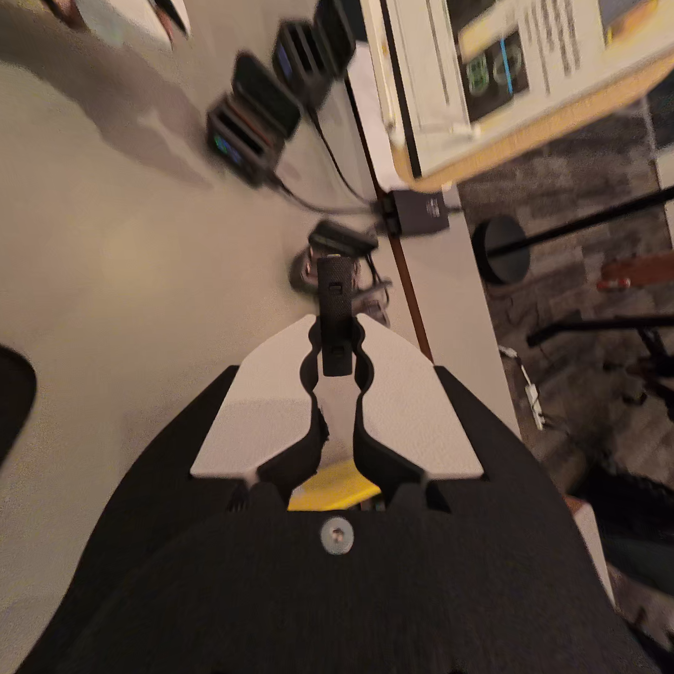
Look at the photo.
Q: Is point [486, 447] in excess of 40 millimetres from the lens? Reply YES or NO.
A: YES.
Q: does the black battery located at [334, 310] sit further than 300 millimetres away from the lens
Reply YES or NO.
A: NO.
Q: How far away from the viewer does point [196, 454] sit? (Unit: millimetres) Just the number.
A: 67
